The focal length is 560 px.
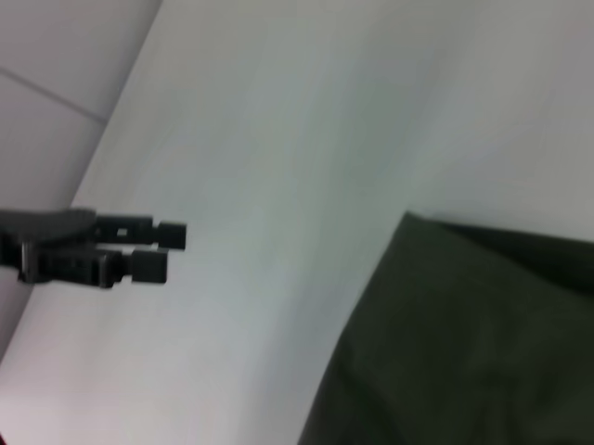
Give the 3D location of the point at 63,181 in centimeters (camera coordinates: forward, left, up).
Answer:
(74.9, 31.5, 5.8)

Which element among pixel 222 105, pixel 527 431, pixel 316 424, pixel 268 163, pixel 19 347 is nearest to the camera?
pixel 527 431

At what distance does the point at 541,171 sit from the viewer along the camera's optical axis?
1.047 ft

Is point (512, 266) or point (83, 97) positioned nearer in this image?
point (512, 266)

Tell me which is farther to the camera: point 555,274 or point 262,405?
point 262,405

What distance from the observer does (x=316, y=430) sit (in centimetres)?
34.6

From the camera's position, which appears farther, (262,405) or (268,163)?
(268,163)

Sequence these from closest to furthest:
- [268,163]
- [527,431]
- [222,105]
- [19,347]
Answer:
[527,431] → [268,163] → [222,105] → [19,347]

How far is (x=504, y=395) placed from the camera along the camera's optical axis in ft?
0.949

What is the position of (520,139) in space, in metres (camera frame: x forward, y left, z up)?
(0.335, -0.129, 0.050)

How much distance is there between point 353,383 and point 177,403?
18.9 centimetres

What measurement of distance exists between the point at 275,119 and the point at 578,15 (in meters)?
0.254

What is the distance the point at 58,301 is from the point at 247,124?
33.4cm

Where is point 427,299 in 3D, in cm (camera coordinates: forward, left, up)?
(33.8, -7.5, -4.5)

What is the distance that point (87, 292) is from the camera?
63.5cm

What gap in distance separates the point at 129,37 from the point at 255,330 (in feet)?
1.655

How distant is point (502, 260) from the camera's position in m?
0.316

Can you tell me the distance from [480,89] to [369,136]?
8.5 centimetres

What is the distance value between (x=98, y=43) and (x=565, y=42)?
591 millimetres

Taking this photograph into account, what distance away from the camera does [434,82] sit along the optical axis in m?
0.392

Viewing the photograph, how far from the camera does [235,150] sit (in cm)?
53.2

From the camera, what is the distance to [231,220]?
50.1cm

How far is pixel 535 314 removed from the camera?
293 mm
